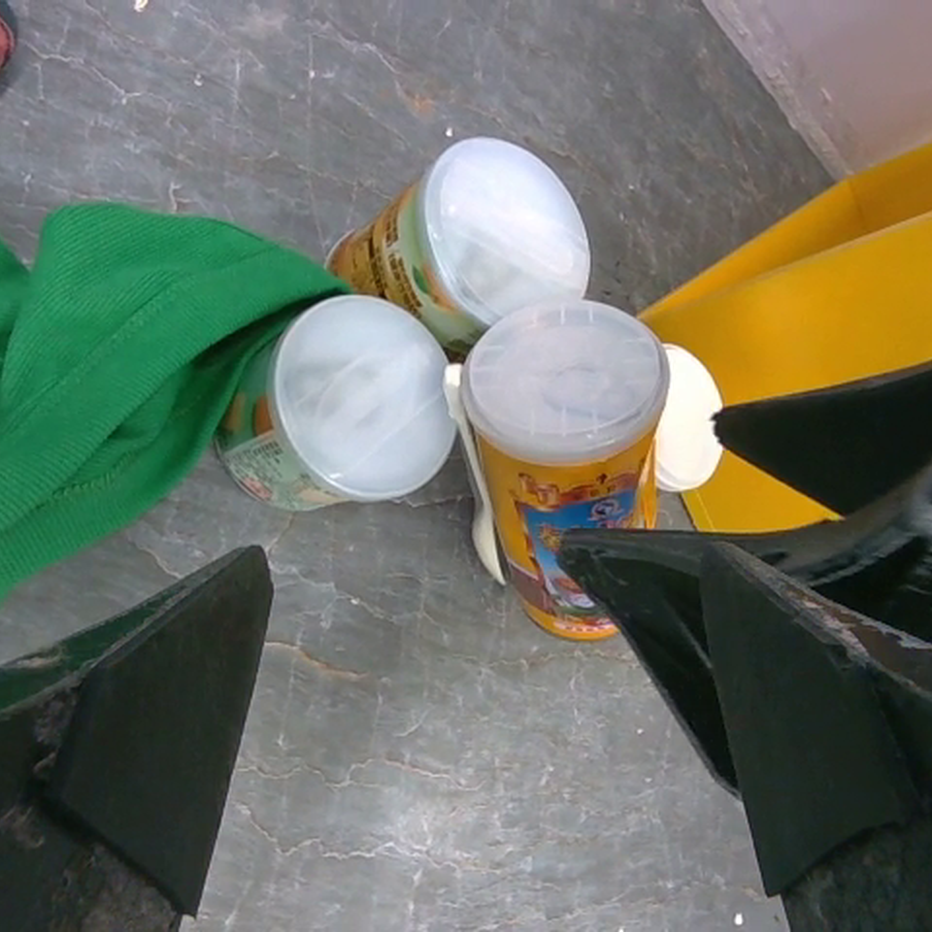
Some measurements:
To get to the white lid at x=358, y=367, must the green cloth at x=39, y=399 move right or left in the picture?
right
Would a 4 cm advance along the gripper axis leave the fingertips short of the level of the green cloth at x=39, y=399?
yes
